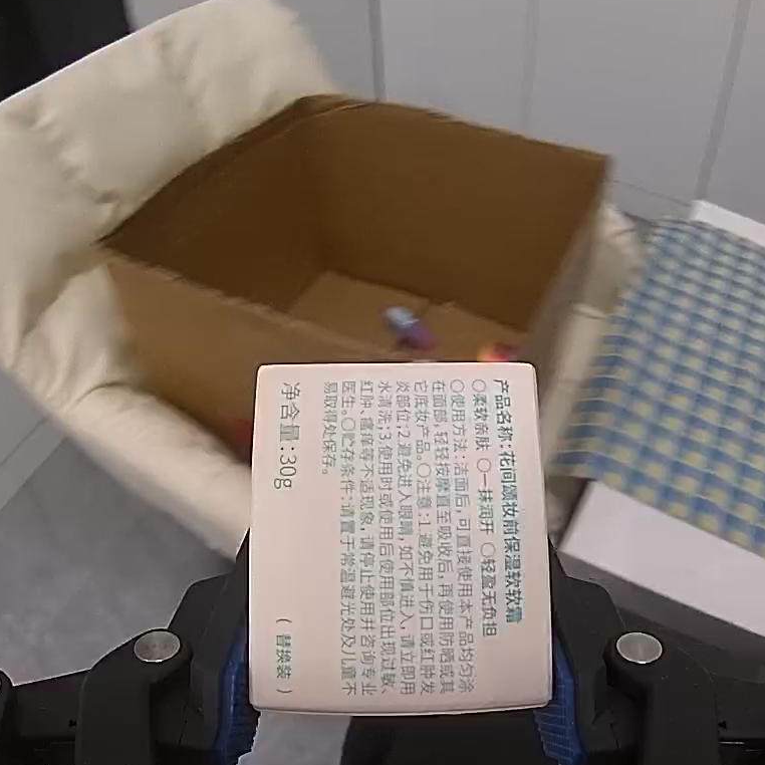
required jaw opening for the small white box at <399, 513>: 1.6 in
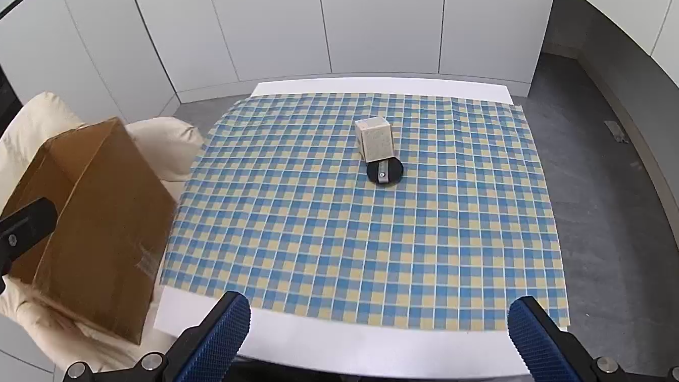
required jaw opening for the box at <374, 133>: 2.0 in
